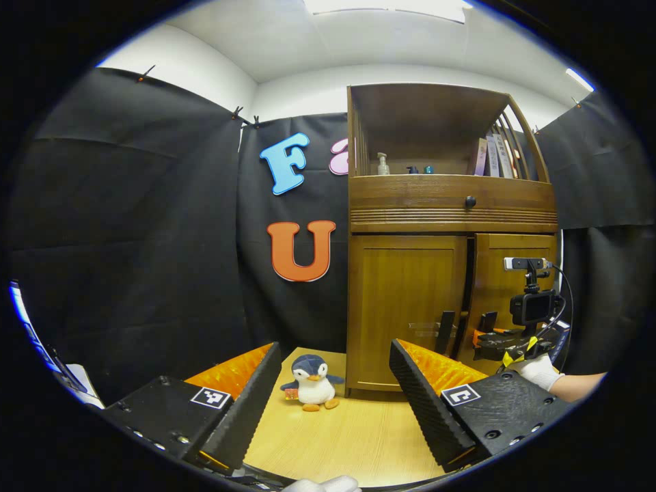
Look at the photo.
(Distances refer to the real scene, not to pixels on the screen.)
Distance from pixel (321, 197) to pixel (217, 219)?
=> Pixel (217, 219) and pixel (321, 197) sit about 46.7 cm from each other.
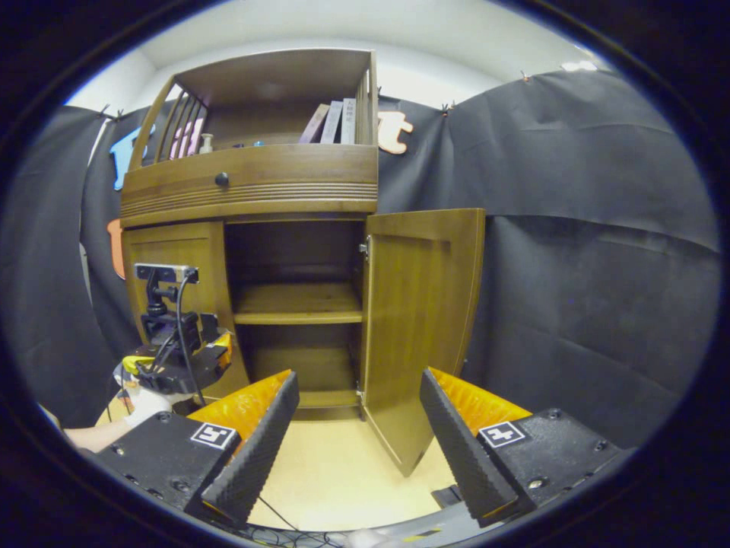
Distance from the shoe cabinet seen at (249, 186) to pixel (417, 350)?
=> Pixel (417, 350) and the shoe cabinet seen at (249, 186) sit about 37.7 cm from each other.
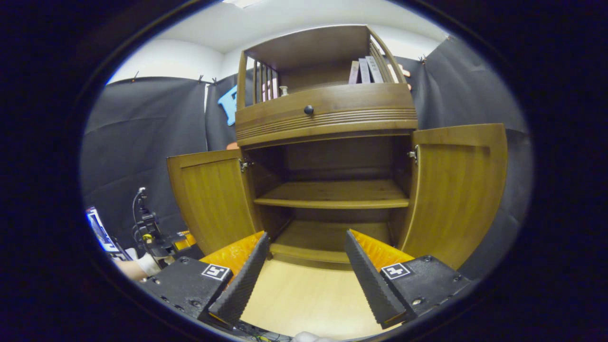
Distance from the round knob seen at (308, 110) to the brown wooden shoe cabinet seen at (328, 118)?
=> The brown wooden shoe cabinet seen at (328, 118) and the round knob seen at (308, 110) sit about 5.4 cm from each other.
